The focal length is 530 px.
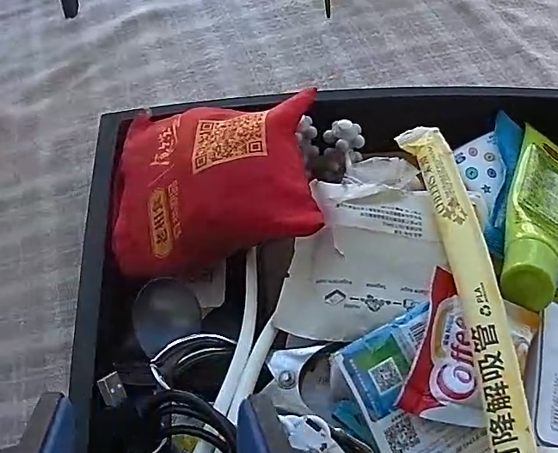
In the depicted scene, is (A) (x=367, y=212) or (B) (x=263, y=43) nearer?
(A) (x=367, y=212)

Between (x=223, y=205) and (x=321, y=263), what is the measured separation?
0.05m

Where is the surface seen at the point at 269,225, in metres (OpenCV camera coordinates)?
(-0.004, 0.000, 0.222)

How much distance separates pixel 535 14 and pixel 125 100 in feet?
1.21

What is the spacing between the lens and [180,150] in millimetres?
246

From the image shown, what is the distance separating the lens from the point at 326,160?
0.30 meters

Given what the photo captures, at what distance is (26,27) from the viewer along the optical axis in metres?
0.44

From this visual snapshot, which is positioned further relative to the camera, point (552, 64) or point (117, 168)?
point (552, 64)

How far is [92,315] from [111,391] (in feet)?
0.16

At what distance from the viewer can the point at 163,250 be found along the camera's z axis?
0.793ft

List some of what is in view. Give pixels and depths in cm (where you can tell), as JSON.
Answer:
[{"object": "black tray", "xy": [86, 298], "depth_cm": 24.6}, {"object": "long yellow straw pack", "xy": [480, 333], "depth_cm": 19.6}, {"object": "green tube", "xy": [536, 217], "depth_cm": 24.4}, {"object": "white cable", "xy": [240, 366]}, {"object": "red pouch", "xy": [209, 191], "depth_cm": 22.8}]

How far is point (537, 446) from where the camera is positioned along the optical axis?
0.618 feet

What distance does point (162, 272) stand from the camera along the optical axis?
0.802 ft

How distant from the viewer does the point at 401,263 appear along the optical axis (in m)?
0.23

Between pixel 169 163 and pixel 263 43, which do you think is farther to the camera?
pixel 263 43

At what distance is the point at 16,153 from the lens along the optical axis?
35.7cm

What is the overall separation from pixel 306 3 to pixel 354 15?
1.67 inches

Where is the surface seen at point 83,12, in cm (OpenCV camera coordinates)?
(-16.9, -20.2, 43.9)
